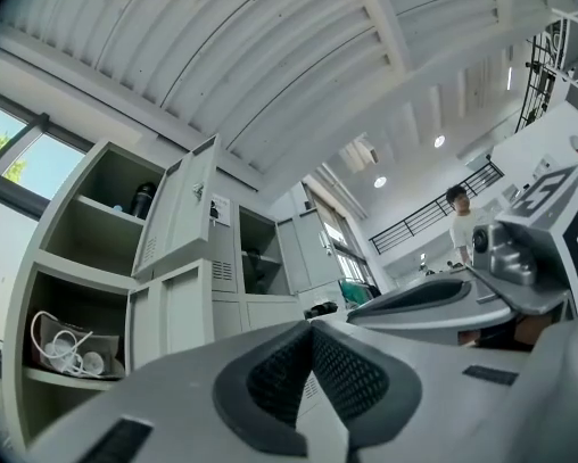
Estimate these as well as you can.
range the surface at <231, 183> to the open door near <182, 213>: 1.34 m
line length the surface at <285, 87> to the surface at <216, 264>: 1.51 m
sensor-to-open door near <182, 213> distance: 0.39 m
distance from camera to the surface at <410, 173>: 5.68 m
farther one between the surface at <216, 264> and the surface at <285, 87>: the surface at <285, 87>
